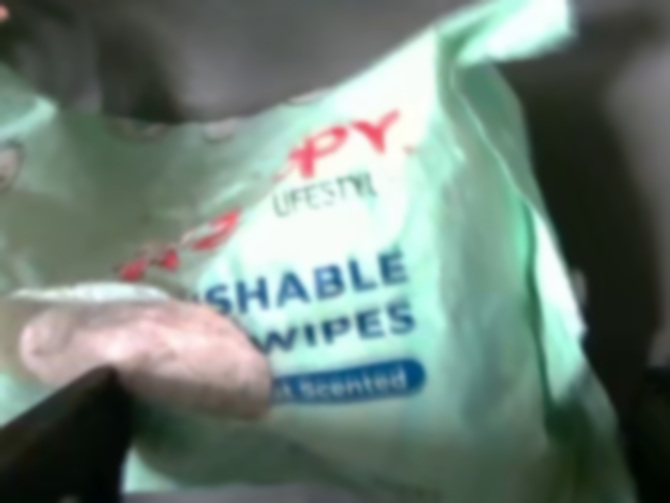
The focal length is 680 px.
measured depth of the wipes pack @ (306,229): 8 cm
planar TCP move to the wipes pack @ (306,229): 1 cm left and 3 cm up
